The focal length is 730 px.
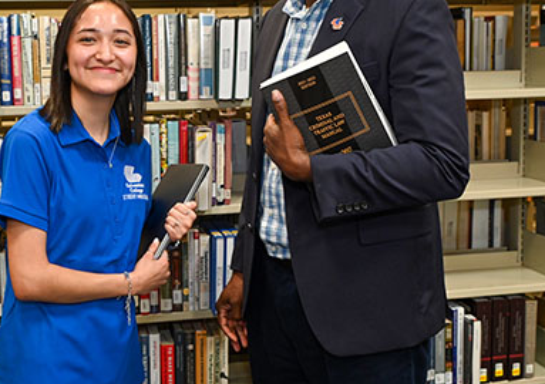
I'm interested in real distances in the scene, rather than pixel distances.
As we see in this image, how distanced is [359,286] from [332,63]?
487 mm

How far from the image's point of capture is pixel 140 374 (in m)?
1.79

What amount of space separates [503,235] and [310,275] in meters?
1.64

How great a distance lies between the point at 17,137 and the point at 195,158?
36.9 inches

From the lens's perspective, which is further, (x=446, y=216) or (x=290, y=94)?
(x=446, y=216)

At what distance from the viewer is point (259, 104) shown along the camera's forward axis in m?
1.82

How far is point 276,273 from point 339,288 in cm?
20

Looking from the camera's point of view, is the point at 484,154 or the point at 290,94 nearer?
the point at 290,94

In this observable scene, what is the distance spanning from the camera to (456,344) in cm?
272

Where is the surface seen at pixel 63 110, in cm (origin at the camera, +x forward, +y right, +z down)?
(159, -46, -18)

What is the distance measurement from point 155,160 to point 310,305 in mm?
953

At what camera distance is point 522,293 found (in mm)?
2801

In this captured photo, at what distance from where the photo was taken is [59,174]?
1.55m

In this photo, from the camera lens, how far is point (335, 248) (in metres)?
1.61

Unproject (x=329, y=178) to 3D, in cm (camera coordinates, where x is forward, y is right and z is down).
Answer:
(150, 11, -3)

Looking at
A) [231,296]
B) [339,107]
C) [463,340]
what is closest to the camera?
[339,107]

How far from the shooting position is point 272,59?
1804 mm

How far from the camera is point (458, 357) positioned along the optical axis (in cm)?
273

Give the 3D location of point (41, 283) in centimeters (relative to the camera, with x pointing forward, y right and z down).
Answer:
(154, -49, 19)

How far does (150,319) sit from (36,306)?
0.87 metres

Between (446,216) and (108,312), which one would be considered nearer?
(108,312)

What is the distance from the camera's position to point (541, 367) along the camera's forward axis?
2.89 meters

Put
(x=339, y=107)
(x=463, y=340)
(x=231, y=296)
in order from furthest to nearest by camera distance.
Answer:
(x=463, y=340)
(x=231, y=296)
(x=339, y=107)
